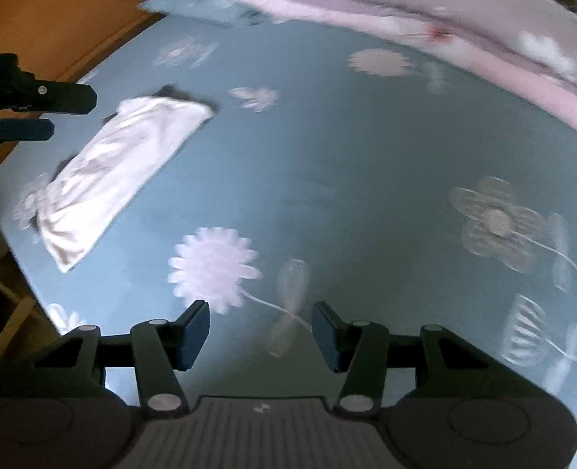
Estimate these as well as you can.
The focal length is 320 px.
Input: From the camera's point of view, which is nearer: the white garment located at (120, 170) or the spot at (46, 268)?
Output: spot at (46, 268)
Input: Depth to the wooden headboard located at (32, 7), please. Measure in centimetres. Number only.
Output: 58.7
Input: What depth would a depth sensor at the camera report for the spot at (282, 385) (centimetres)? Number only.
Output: 35.4
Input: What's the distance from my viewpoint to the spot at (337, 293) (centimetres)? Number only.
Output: 39.9
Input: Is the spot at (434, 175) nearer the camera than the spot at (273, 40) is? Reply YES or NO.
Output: YES
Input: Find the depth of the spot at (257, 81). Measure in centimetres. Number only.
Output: 64.2
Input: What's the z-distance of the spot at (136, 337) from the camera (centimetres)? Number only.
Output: 8.2
